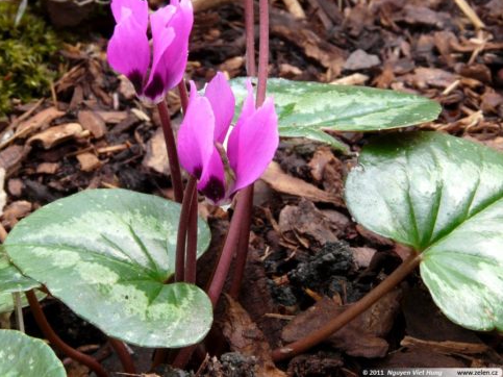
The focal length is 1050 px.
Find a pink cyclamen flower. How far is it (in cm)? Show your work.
Location: (215, 133)
Opposite edges: (221, 203), (223, 74)
Apparent size = sqrt((223 - 221)**2 + (203 - 74)**2) = 129 px
True size ~ 2.4 cm
Depth = focal length * true size / apparent size = 1050 * 2.4 / 129 = 19.5 cm
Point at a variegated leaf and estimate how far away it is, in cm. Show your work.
Location: (116, 265)
Opposite edges: (30, 215), (209, 323)
Apparent size = sqrt((209 - 30)**2 + (323 - 215)**2) = 209 px
True size ~ 4.2 cm
Depth = focal length * true size / apparent size = 1050 * 4.2 / 209 = 21.1 cm
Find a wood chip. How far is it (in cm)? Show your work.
Location: (297, 185)
Opposite edges: (265, 173), (343, 205)
Apparent size = sqrt((343 - 265)**2 + (205 - 173)**2) = 84 px
True size ~ 2.4 cm
Depth = focal length * true size / apparent size = 1050 * 2.4 / 84 = 30.0 cm
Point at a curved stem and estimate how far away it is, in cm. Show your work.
Location: (349, 311)
Opposite edges: (274, 360), (420, 258)
Apparent size = sqrt((420 - 274)**2 + (360 - 258)**2) = 178 px
True size ~ 3.8 cm
Depth = focal length * true size / apparent size = 1050 * 3.8 / 178 = 22.4 cm
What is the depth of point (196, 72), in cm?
36.5
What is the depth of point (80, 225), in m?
0.22
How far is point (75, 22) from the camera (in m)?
0.38
